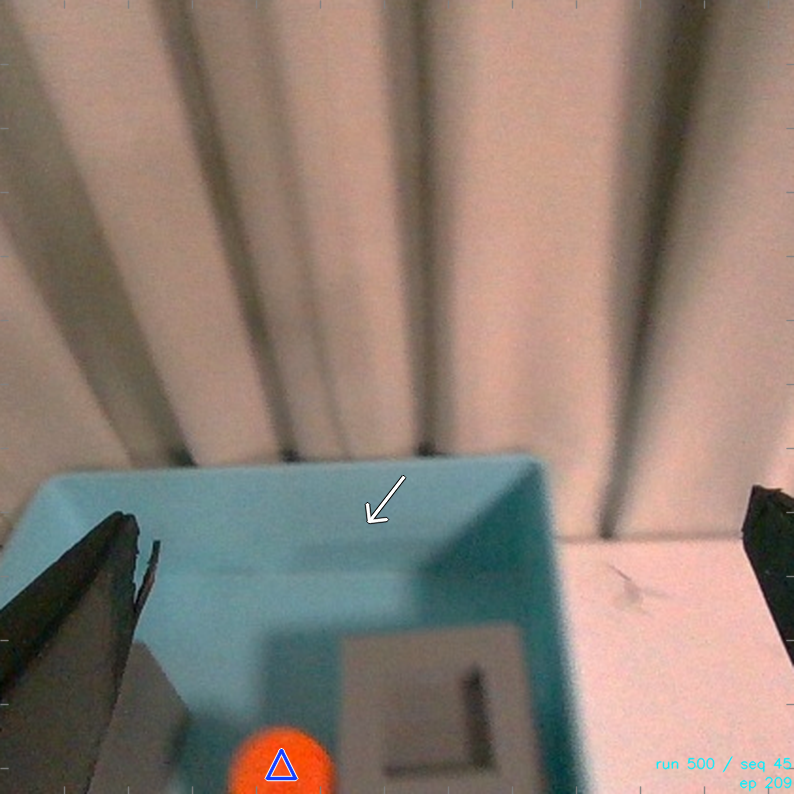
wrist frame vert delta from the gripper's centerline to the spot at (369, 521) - 10.1 inches down
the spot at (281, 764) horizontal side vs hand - Left
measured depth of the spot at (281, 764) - 13.1 inches
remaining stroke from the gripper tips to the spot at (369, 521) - 10.8 inches
